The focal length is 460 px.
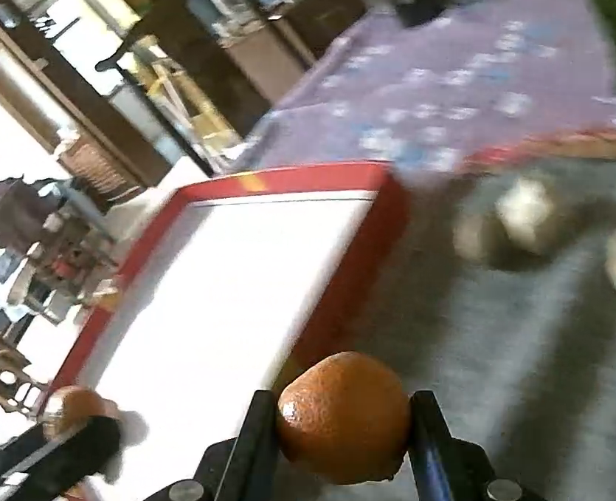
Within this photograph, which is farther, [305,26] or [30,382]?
[30,382]

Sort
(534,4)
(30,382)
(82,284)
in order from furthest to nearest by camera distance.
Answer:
(82,284) > (30,382) > (534,4)

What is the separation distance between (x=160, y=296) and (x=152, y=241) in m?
0.081

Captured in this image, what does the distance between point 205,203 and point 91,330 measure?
159 mm

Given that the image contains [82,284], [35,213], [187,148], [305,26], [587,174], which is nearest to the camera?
[587,174]

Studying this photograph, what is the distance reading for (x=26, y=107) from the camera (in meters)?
4.112

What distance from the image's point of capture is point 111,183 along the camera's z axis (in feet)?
13.597

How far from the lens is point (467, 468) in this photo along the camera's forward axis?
7.8 centimetres

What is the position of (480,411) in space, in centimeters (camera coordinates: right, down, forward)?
(5.9, 5.5, 14.2)

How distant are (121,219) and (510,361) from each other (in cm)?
423.9

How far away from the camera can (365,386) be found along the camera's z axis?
0.095m

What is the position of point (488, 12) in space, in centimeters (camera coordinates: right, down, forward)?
(17.4, -24.2, 38.5)

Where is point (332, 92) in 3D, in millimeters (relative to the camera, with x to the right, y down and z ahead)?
(24, -165, 456)

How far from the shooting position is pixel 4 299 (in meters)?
2.795

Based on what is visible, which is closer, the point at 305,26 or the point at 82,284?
the point at 305,26

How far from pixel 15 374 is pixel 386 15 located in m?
3.121

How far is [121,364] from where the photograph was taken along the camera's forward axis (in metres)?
0.332

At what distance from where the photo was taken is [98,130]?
3527 mm

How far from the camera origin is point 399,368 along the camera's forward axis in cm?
17.8

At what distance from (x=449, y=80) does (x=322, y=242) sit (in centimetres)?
17.5

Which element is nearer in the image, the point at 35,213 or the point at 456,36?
the point at 456,36

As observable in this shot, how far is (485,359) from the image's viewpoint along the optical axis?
15.6cm

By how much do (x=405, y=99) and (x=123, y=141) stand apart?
383.9 cm
